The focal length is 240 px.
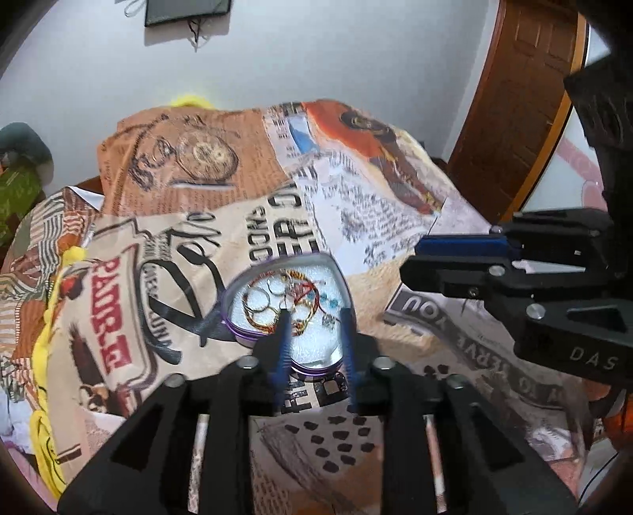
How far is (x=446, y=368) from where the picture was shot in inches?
5.78

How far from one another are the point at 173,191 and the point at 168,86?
3.192ft

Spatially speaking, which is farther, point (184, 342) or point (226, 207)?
point (226, 207)

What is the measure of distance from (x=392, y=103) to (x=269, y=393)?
177.6 centimetres

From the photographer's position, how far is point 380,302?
20.7 centimetres

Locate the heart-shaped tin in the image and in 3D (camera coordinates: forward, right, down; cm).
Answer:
[241, 293], at (18.2, -5.9, 2.9)

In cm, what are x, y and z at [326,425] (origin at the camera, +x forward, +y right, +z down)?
(14.3, 0.6, 12.1)

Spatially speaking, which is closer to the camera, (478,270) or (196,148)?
(478,270)

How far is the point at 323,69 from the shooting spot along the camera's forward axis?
1055mm

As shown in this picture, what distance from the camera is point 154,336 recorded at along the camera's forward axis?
156mm

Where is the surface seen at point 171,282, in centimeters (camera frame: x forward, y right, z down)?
(18.4, -12.7, 2.3)

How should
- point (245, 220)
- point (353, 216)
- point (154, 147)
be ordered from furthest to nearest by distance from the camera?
point (154, 147) → point (353, 216) → point (245, 220)

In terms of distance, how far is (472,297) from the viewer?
3.33 inches

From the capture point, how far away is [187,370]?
0.15 meters

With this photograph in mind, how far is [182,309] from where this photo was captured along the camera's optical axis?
17.4 centimetres

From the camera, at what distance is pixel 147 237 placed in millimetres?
307

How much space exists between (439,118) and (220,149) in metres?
1.90

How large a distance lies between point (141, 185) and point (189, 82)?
94.9 centimetres
